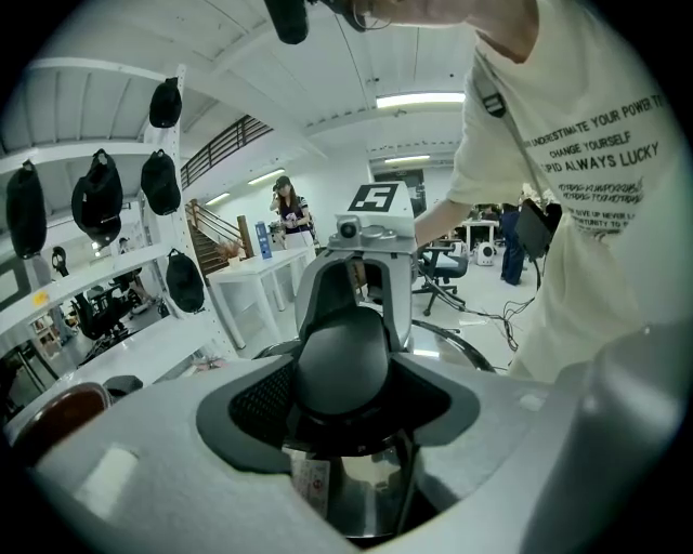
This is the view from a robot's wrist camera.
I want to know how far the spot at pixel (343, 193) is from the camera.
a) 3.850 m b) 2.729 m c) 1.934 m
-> a
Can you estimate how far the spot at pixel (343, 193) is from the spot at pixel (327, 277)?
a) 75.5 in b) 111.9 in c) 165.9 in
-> c
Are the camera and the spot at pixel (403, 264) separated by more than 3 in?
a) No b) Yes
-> b
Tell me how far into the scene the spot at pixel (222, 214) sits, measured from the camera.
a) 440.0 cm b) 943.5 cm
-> a
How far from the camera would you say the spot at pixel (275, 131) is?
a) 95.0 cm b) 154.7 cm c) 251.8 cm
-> c
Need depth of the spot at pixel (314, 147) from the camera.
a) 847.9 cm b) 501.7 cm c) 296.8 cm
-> c
